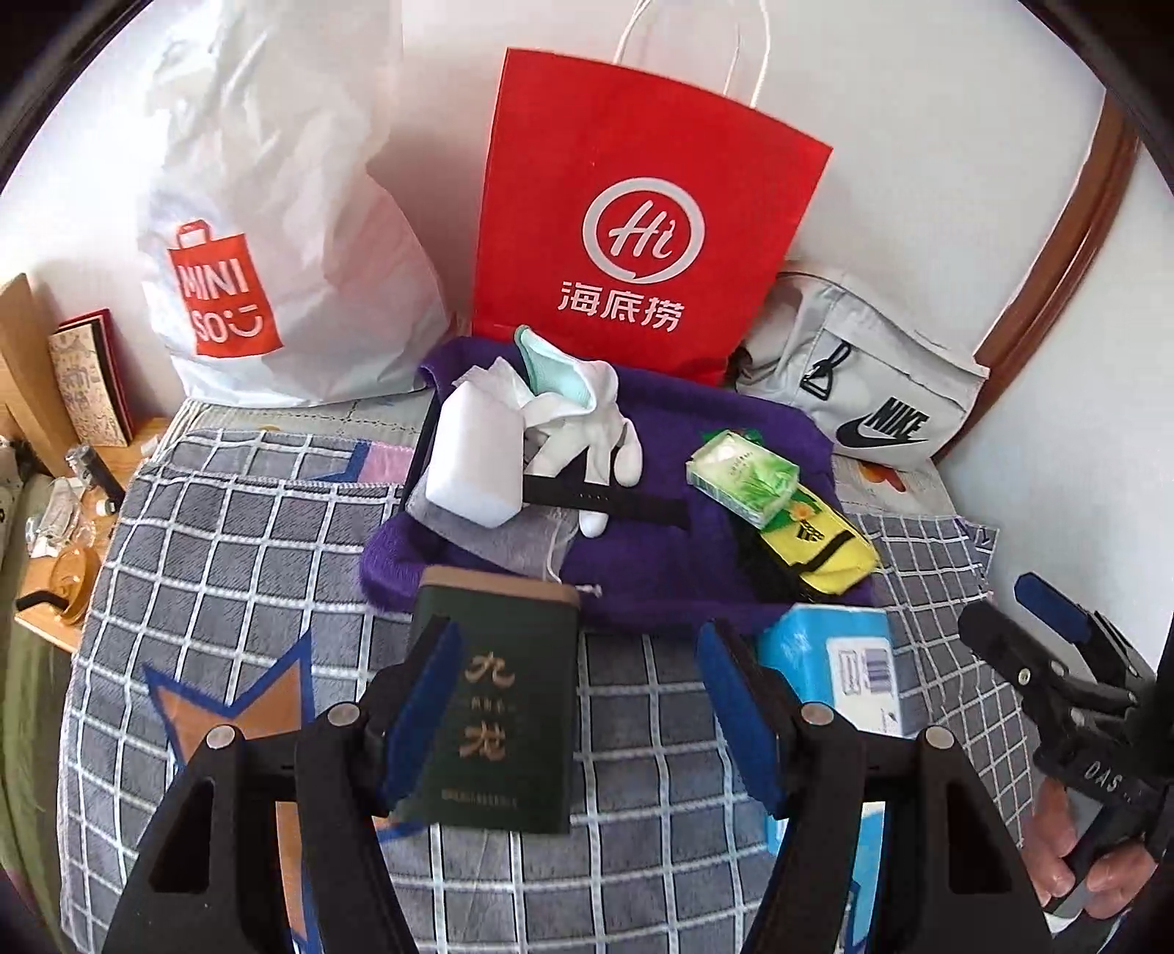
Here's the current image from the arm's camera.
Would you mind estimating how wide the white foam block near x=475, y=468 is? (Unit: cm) 5.5 cm.
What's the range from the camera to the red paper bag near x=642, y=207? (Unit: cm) 25.1 cm.
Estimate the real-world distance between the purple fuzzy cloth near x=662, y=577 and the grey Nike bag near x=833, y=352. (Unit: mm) 269 mm.
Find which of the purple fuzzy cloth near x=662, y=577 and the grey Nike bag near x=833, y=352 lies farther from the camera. The grey Nike bag.
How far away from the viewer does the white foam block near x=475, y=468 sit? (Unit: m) 0.249 m.
